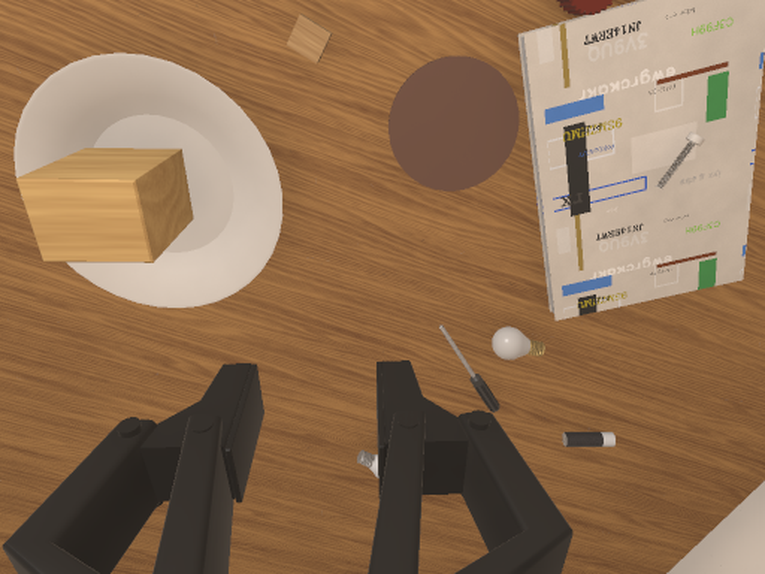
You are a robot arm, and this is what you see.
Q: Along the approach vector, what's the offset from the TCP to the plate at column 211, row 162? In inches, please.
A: Depth-wise, along the approach, the plate at column 211, row 162 lies in front of the fingers by 11.0 inches.
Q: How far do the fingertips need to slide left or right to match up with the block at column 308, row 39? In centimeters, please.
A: The left/right gap between the gripper fingers and the block at column 308, row 39 measures 2.5 centimeters left.
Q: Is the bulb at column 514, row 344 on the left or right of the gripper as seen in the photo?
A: To bring the tool in line with the bulb at column 514, row 344, nudge it right.
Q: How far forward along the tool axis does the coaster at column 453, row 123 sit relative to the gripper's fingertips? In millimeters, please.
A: Ignoring sideways offset, the coaster at column 453, row 123 is ahead of the fingertips along the approach axis by 277 millimeters.
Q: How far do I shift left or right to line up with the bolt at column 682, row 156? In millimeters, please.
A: The lateral shift required before the jaws line up with the bolt at column 682, row 156 is 242 millimeters right.
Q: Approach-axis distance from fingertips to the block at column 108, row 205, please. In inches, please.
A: Along where the gripper points, the separation between its tips and the block at column 108, row 205 is 7.6 inches.
